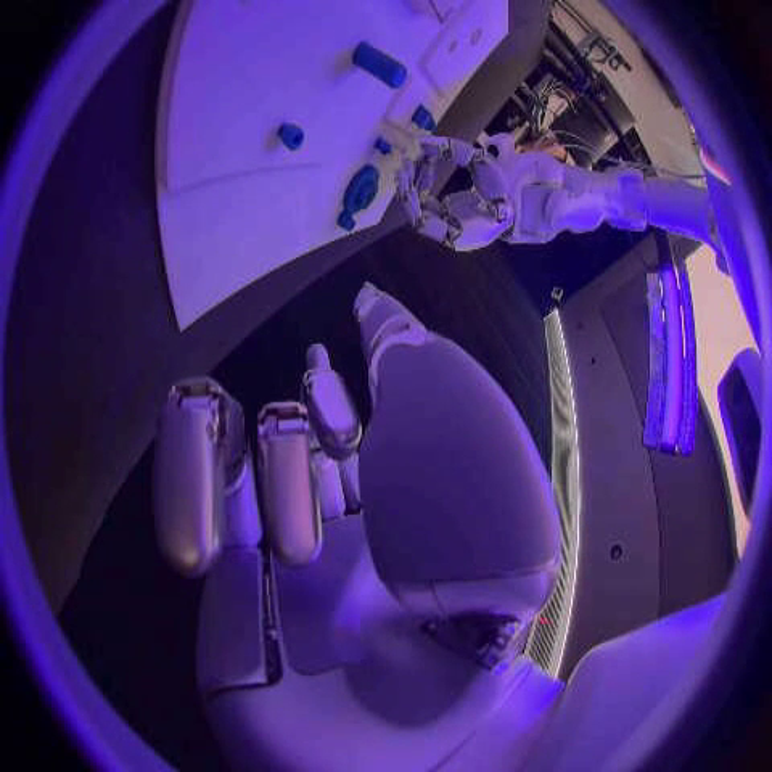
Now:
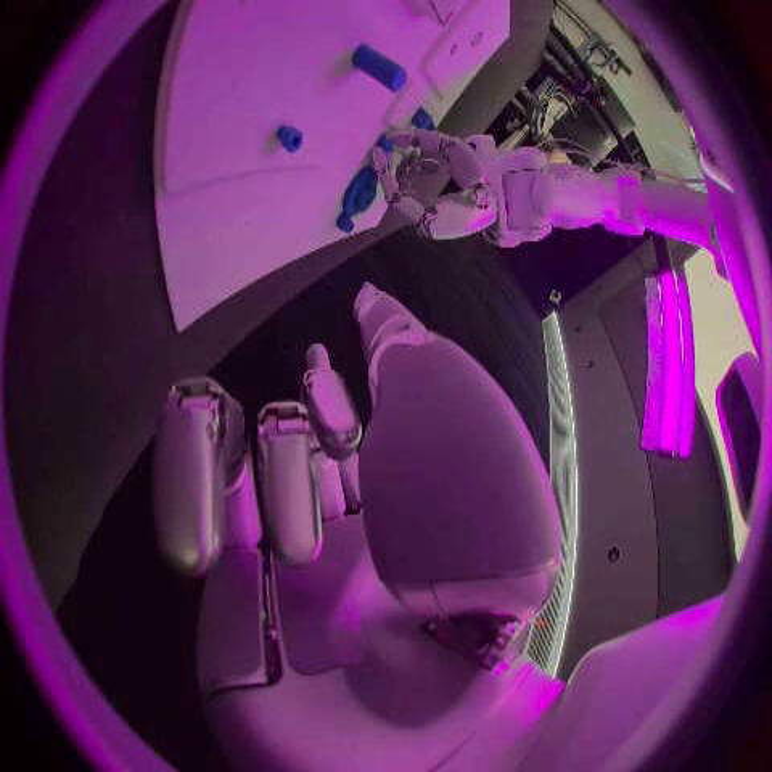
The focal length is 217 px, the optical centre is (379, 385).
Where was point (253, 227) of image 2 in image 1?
[254, 226]
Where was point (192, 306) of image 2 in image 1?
[193, 305]
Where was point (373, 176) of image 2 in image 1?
[375, 173]
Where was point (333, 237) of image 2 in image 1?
[334, 235]
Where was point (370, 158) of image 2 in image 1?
[371, 156]
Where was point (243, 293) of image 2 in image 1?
[244, 292]
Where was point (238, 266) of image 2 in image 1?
[239, 265]
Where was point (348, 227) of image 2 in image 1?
[349, 225]
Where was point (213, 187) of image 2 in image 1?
[213, 185]
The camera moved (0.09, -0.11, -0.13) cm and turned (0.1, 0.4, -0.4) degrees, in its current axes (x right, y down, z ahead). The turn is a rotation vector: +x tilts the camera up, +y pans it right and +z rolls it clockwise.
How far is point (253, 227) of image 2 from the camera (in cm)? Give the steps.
Same point in image 1: (254, 226)
Lens distortion: too large to triangulate
Estimated depth ≈ 15.0 cm
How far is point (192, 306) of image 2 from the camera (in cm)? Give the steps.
Same point in image 1: (193, 305)
Lens distortion: too large to triangulate
Estimated depth ≈ 14.4 cm
